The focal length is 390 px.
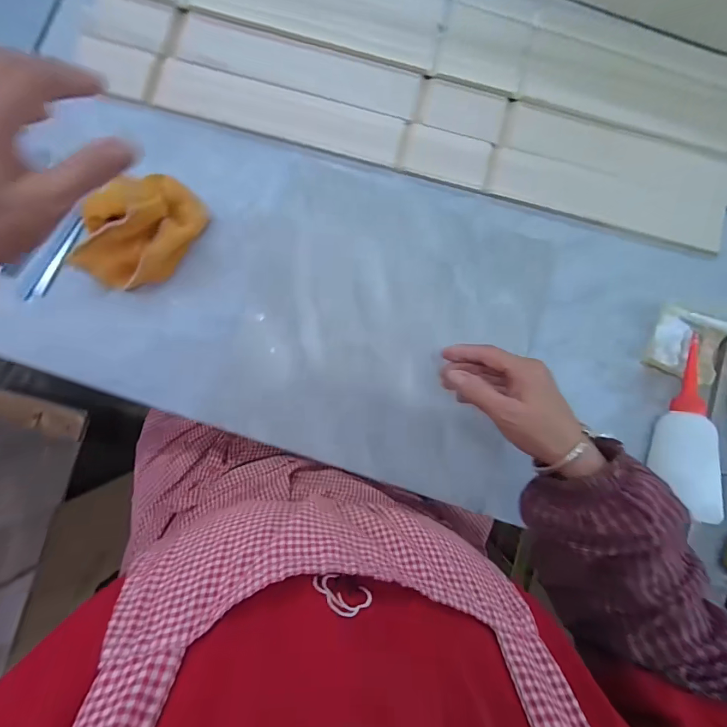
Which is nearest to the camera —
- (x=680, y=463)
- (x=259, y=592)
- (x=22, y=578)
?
(x=259, y=592)

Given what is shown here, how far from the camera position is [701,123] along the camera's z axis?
1.380 ft

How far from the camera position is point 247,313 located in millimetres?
412

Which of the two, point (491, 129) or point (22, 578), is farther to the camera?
point (22, 578)

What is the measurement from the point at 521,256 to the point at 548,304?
0.06m

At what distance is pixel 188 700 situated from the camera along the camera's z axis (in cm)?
15.9

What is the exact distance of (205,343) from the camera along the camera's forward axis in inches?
16.24

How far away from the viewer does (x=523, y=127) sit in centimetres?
42.7

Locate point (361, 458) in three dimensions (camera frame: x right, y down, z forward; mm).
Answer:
(-2, 98, 413)

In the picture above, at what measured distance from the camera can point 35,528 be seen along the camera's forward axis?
0.61 metres

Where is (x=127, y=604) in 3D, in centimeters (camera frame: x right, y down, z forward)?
(-11.5, 11.7, 19.7)

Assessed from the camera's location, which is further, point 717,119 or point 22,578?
point 22,578

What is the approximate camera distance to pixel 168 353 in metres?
0.41

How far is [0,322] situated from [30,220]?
0.889 ft

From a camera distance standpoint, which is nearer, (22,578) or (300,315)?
(300,315)

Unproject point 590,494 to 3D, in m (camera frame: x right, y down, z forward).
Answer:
(0.167, 0.096, 0.289)

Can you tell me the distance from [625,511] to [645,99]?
447 mm

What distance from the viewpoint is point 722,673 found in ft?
0.86

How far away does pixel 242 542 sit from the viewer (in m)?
0.22

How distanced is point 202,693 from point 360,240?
371 mm

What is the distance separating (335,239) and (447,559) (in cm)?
31.5

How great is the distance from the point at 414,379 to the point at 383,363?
38 mm

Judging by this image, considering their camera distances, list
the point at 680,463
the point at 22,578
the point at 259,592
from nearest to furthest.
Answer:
the point at 259,592, the point at 680,463, the point at 22,578
